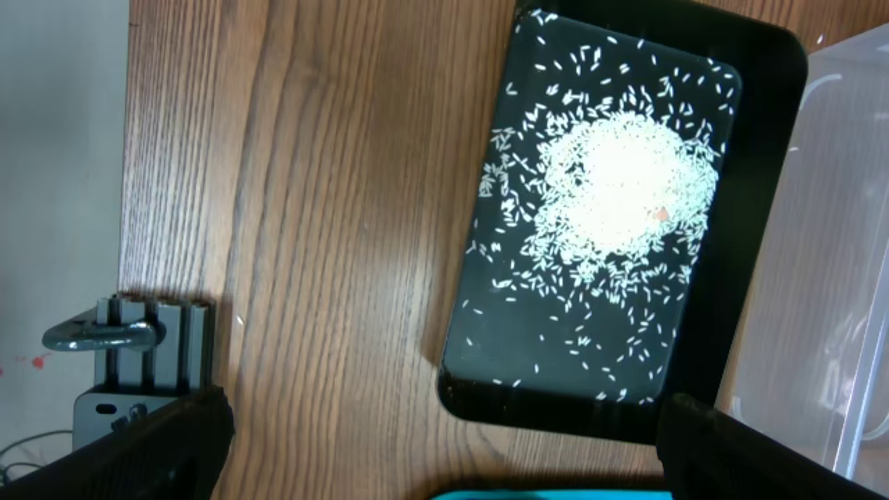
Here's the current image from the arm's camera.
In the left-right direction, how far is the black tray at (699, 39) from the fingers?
16.3 centimeters to the right
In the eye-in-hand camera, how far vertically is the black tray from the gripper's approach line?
6.8 centimeters up
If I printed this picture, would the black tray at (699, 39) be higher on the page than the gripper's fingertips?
yes
